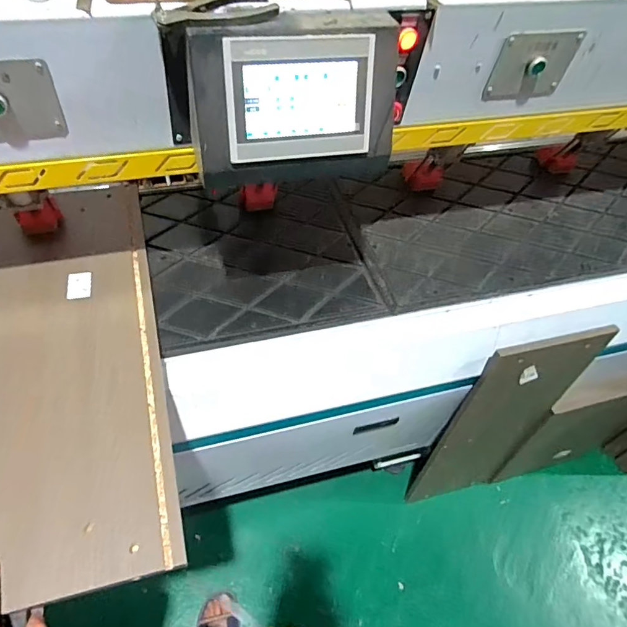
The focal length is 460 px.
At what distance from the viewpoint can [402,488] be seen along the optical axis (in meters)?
1.56

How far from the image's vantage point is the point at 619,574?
1559mm

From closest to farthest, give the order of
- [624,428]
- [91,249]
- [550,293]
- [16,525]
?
[16,525]
[91,249]
[550,293]
[624,428]

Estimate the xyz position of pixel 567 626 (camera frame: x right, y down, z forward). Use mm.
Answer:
(729, 908, 1445)

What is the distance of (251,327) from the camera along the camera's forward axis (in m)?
0.85

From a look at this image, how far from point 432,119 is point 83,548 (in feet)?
2.78

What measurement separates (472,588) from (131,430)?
1.27m

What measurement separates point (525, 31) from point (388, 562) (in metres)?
1.41

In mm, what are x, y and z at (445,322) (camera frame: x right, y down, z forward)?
(277, 17, 1018)

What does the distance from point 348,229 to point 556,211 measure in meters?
0.53

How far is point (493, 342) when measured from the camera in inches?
39.34

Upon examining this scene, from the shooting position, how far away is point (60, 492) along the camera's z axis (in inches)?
24.24

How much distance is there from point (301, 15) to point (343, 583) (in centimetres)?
144.8

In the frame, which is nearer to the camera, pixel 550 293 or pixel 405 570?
pixel 550 293

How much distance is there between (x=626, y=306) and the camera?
1095 millimetres

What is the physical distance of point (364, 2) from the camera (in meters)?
0.64

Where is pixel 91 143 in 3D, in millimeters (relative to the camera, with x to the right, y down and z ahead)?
(-332, -254, 650)

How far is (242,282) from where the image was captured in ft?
3.00

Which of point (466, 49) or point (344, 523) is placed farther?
point (344, 523)

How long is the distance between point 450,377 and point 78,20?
0.93 m

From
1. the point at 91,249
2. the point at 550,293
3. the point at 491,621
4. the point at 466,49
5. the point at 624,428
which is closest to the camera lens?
the point at 466,49

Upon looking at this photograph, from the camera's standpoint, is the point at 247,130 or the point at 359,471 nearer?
the point at 247,130

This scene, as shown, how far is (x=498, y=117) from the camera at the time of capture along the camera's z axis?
33.83 inches
